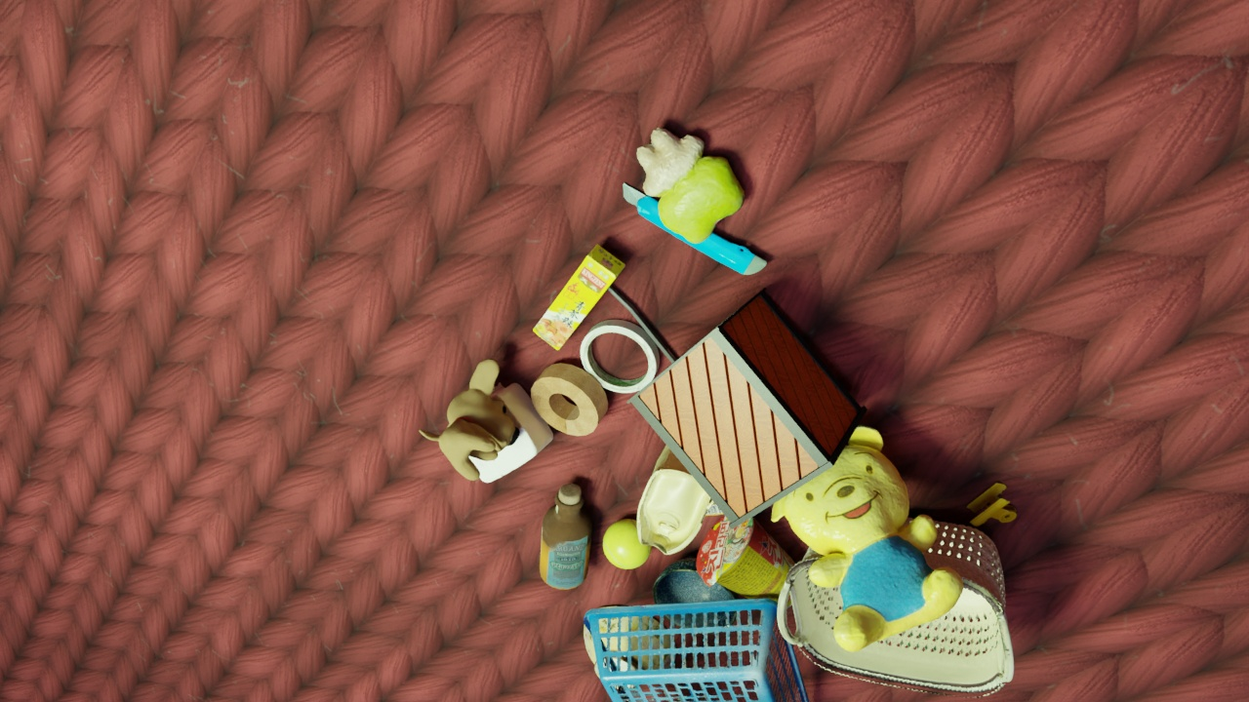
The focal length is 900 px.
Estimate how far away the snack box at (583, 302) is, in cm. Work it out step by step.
Edge pixels: (610, 253), (545, 342)
Real span: about 12.7 cm
Apparent span = sqrt((610 - 545)^2 + (342 - 253)^2) = 110 px
Distance from the camera = focal length * real span / apparent span = 900 * 12.7 / 110 = 103.9 cm
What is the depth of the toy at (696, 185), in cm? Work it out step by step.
Edge pixels: (653, 129), (731, 215)
Real span: about 11.8 cm
Apparent span = sqrt((731 - 653)^2 + (215 - 129)^2) = 116 px
Distance from the camera = focal length * real span / apparent span = 900 * 11.8 / 116 = 91.6 cm
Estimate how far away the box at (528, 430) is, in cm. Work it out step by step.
Edge pixels: (469, 460), (538, 413)
Real span: about 10.8 cm
Apparent span = sqrt((538 - 469)^2 + (460 - 413)^2) = 83 px
Distance from the camera = focal length * real span / apparent span = 900 * 10.8 / 83 = 117.1 cm
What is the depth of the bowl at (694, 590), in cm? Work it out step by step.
Edge pixels: (652, 595), (735, 596)
Real span: about 11.0 cm
Apparent span = sqrt((735 - 652)^2 + (596 - 595)^2) = 83 px
Distance from the camera = focal length * real span / apparent span = 900 * 11.0 / 83 = 119.3 cm
